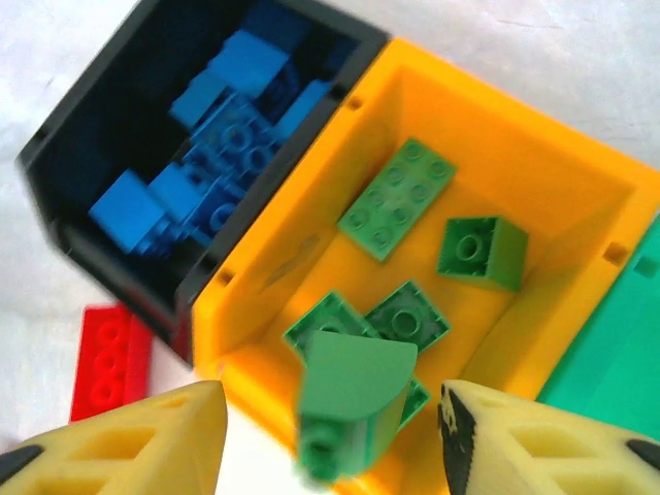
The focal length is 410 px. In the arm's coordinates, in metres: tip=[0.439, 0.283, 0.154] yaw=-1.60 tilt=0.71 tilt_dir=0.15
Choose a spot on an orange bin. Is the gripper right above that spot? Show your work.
Orange bin: at (516, 114)
Spot straight below the gripper: (367, 370)
Gap right in the picture ~ 0.066 m
Gap up in the picture ~ 0.099 m
Picture right, in the arm's axes = (cos(yaw), sin(yaw)) = (cos(-1.60), sin(-1.60)) = (-0.029, -1.000)
Picture up, in the arm's axes = (-sin(yaw), cos(yaw)) = (1.000, -0.029)
Move = gap right * picture right + gap up * picture up = 0.066 * (-0.029, -1.000) + 0.099 * (1.000, -0.029) = (0.097, -0.069) m
Goal = tip + move = (0.439, 0.283) + (0.097, -0.069) = (0.536, 0.214) m
Length of the move = sqrt(0.097**2 + (-0.069)**2) = 0.119 m
Lined up (within 0.02 m)? 0.119 >= 0.02, so no
